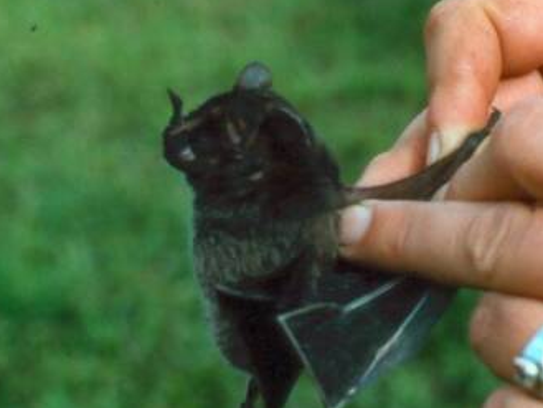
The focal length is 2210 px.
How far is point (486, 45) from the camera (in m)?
0.468
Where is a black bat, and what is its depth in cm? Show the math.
Location: (292, 248)
Opposite edges: (220, 96), (358, 387)
Size in the image = √((358 − 220)² + (387 − 96)²) = 322 px
True size ≈ 6.3 cm
Depth = focal length × true size / size in the image = 2210 × 6.3 / 322 = 43.2 cm
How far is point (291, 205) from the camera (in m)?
0.432
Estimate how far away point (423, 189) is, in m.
0.453
